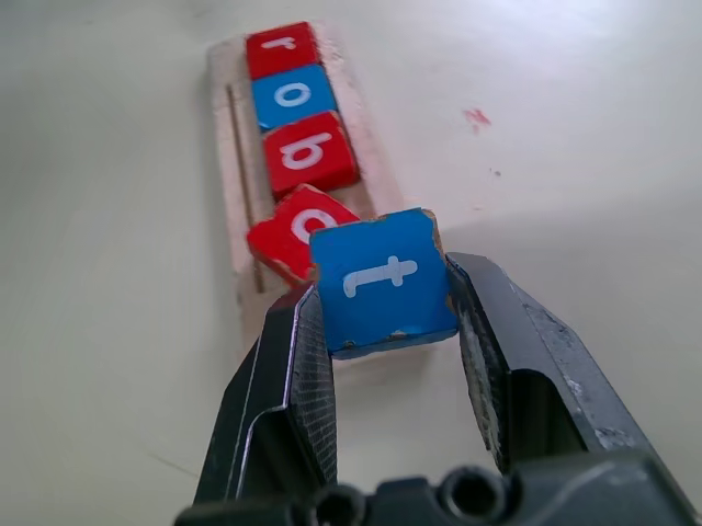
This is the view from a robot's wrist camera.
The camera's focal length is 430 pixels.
Operator: I'm trying to figure out how much farther back pixel (196, 63) is than pixel (494, 431). Any idea in millimetres? Just the number.
Robot: 137
Operator: Of pixel (542, 204) and pixel (634, 19), which has the smaller depth?
Robot: pixel (542, 204)
Operator: How far off is pixel (661, 36) from whoever took this picture in millimetres? Just the number.
Robot: 188
